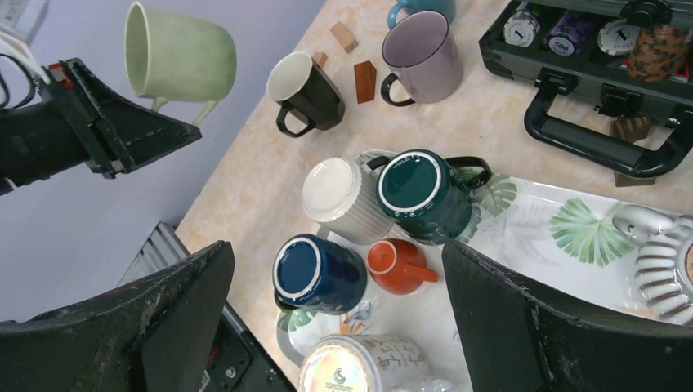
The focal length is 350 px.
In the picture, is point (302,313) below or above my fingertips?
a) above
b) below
b
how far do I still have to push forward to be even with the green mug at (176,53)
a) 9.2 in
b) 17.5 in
a
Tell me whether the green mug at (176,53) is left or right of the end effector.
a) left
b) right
a
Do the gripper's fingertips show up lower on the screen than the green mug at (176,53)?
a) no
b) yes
b
